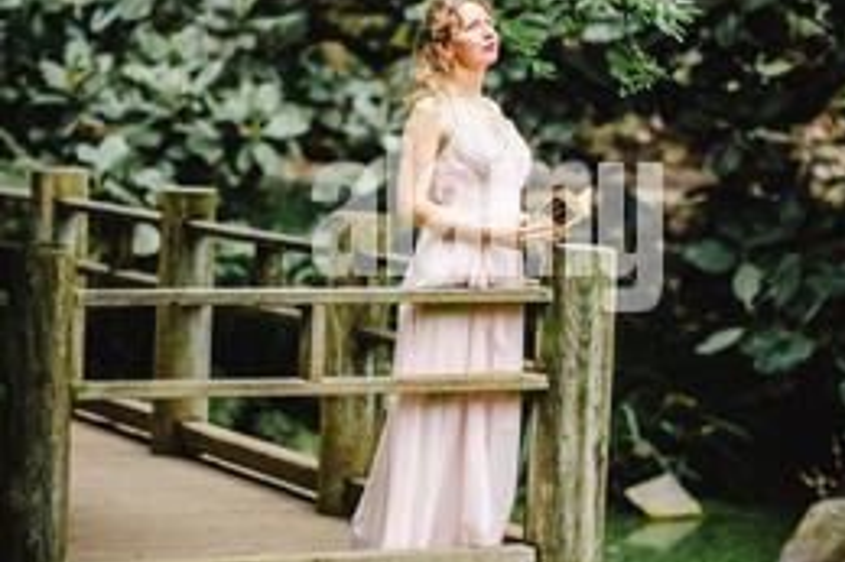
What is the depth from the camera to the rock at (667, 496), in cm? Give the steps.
Edge pixels: (625, 498), (696, 498)
Physical size parallel to the image plane: about 32.1 cm
Size in pixels = 696 - 625 = 71 px
Focal length: about 2310 px
Depth = focal length * physical size / size in pixels = 2310 * 32.1 / 71 = 1044.4 cm
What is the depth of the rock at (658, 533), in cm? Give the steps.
Edge pixels: (625, 538), (693, 534)
Physical size parallel to the image plane: about 29.3 cm
Size in pixels = sqrt((693 - 625)^2 + (538 - 534)^2) = 68 px
Depth = focal length * physical size / size in pixels = 2310 * 29.3 / 68 = 995.3 cm
